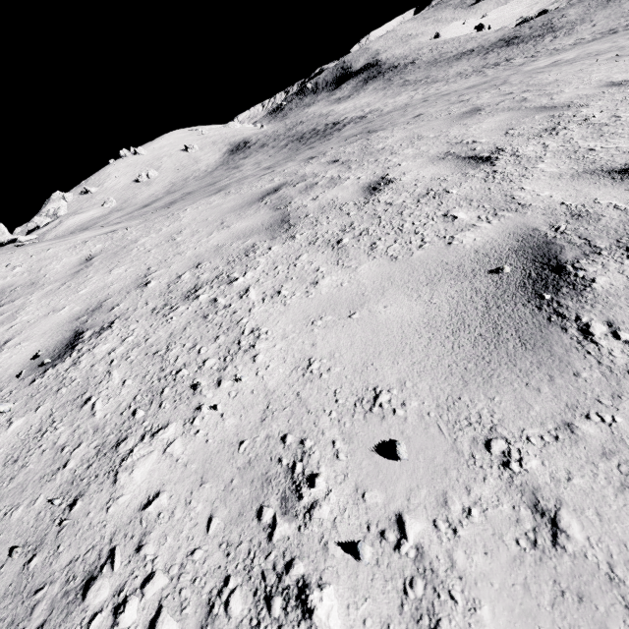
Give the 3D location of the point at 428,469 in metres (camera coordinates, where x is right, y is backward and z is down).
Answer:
(0.35, -0.96, 0.47)

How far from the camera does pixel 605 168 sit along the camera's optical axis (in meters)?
2.30

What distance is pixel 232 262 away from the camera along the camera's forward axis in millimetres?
2842

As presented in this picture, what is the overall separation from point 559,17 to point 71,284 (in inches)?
3376

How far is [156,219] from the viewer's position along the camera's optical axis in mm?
5586

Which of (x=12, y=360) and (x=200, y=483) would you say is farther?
(x=12, y=360)

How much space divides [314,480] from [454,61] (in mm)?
95527

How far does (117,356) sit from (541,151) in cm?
398

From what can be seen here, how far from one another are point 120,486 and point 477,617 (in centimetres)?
123

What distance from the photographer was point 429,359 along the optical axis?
131 centimetres

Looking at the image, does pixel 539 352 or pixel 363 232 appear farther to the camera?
pixel 363 232

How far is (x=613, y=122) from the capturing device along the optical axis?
10.2ft

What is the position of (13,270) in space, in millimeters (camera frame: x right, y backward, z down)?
(-4404, -4598, -639)

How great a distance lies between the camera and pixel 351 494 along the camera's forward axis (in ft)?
3.15

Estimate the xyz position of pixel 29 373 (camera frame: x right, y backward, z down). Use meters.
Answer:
(-1.99, -2.21, 0.42)

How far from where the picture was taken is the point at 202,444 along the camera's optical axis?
127 centimetres

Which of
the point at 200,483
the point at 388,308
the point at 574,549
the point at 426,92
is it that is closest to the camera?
the point at 574,549

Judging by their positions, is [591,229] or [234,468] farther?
[591,229]

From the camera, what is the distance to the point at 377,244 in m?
2.33

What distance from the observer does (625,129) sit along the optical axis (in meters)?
2.85

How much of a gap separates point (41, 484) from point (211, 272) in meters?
1.83

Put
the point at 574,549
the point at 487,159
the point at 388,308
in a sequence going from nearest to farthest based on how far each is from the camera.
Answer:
the point at 574,549, the point at 388,308, the point at 487,159

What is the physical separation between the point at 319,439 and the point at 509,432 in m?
0.62
